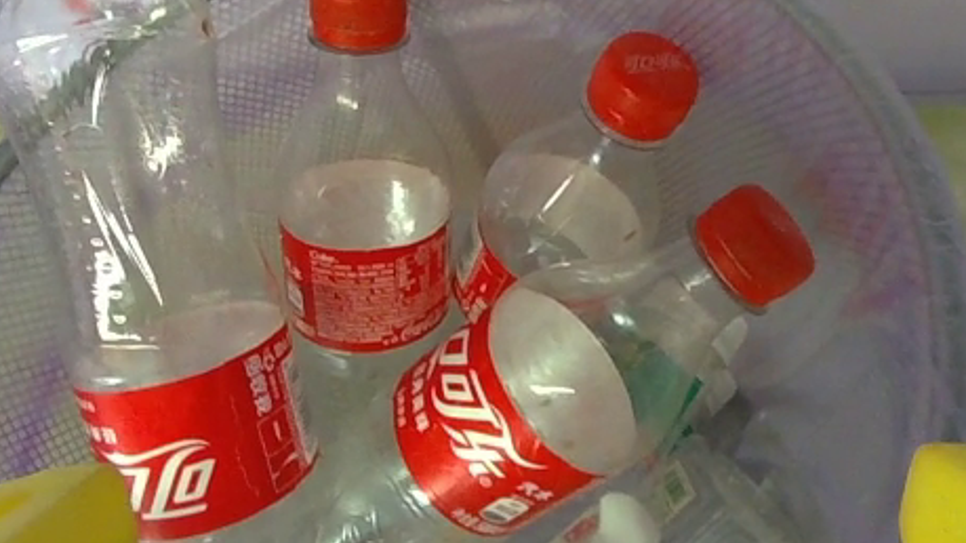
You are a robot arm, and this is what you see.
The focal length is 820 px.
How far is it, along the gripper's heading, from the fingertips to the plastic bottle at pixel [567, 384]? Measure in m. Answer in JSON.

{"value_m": 0.110}

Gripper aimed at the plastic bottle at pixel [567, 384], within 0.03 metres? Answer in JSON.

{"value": false}

